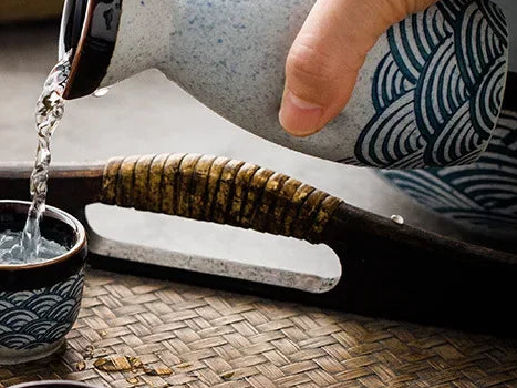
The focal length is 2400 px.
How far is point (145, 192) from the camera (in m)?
0.835
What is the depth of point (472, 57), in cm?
76.6
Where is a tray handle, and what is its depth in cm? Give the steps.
Position in the image: (219, 192)
Edge pixels: (104, 174), (332, 212)
Span in pixels = sqrt((332 - 104)^2 + (212 - 174)^2) = 231 px
Actual span ≈ 8.0 cm
Distance = focal length * actual span / span in pixels = 2400 * 8.0 / 231 = 83.1 cm
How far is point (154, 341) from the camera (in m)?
0.806
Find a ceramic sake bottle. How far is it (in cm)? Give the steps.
Position in the image: (255, 42)
Edge pixels: (65, 6), (500, 102)
Span in pixels = sqrt((500 - 65)^2 + (102 - 6)^2) = 445 px
Actual span ≈ 14.1 cm
Distance = focal length * actual span / span in pixels = 2400 * 14.1 / 445 = 76.0 cm
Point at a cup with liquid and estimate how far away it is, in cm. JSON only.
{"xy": [6, 279], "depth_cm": 76.4}
